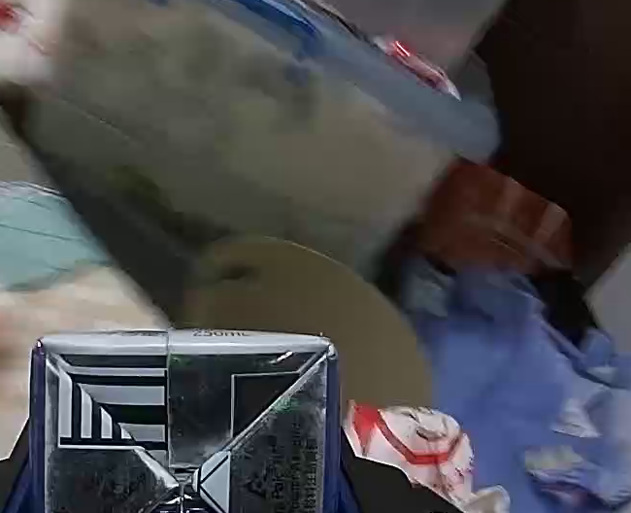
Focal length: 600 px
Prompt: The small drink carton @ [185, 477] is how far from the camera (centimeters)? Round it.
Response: 8 centimeters.

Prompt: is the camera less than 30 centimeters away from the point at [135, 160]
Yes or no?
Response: No.

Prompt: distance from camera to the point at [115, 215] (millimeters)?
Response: 612 millimeters.

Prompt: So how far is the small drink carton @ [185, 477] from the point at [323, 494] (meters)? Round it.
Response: 0.02 meters.

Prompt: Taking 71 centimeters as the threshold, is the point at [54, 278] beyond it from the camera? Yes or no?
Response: No.

